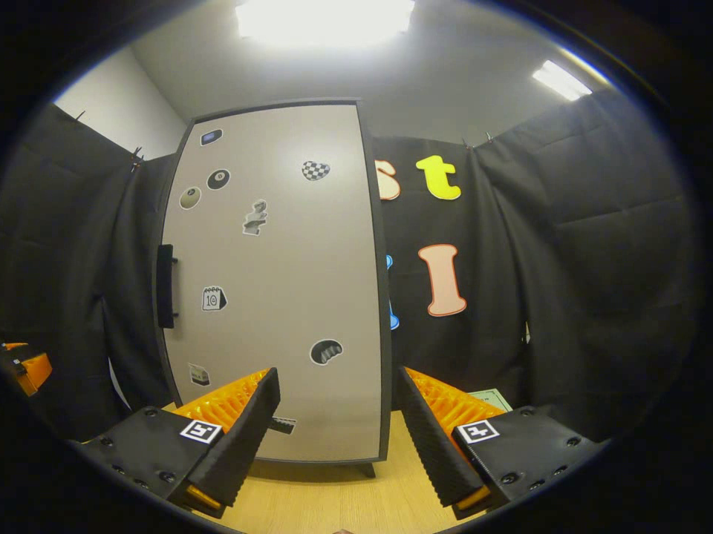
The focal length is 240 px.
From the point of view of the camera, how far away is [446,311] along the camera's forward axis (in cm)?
87.5

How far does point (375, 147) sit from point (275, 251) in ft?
2.733

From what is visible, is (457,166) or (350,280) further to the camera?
(457,166)

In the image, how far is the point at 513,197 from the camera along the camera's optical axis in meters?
0.746

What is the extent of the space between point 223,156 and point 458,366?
1070 mm

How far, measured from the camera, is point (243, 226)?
0.344 meters

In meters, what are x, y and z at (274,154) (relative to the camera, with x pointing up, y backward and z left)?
(0.222, -0.362, 0.132)

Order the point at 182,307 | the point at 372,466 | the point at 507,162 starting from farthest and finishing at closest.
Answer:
the point at 507,162 → the point at 372,466 → the point at 182,307

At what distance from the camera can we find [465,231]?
35.02 inches

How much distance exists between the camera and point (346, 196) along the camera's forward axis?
1.179 feet

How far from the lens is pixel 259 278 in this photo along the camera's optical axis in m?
0.339

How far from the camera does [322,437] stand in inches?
12.88

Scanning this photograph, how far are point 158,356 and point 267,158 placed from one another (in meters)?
1.022

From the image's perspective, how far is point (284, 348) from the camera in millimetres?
333

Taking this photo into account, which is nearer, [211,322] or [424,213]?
[211,322]

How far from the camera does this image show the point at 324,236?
35.1 cm

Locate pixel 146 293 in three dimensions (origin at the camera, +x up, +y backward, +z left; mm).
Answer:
(-103, -766, 904)

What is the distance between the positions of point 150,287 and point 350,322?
38.51 inches

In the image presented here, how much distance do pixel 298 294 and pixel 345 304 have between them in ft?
0.228

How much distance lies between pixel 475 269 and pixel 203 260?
88.0 cm

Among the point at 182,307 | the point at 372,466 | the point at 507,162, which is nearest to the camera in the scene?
the point at 182,307

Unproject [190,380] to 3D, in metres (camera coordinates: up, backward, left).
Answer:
(-0.218, -0.308, 0.285)

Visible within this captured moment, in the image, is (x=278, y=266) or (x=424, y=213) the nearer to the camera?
(x=278, y=266)
